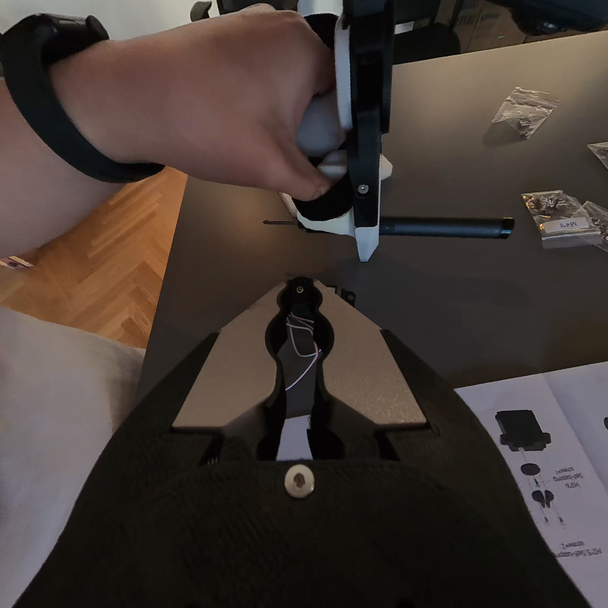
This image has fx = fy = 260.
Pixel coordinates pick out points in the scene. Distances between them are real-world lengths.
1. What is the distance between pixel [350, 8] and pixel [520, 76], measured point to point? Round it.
37 cm
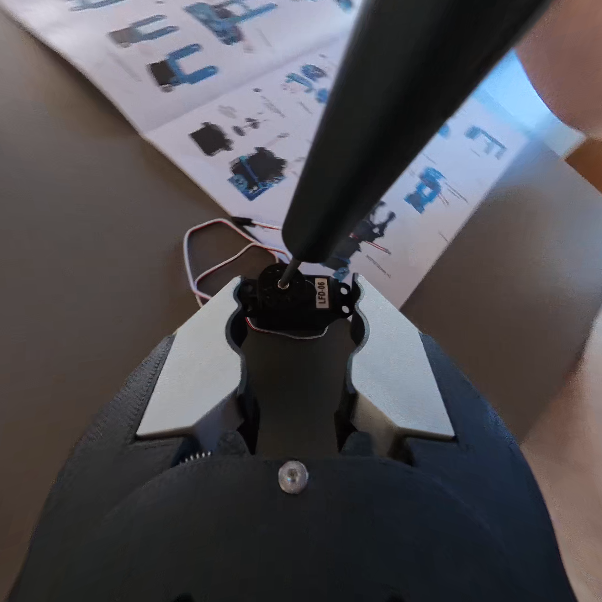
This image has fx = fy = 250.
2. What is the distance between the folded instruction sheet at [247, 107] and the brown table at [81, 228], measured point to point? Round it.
15 cm
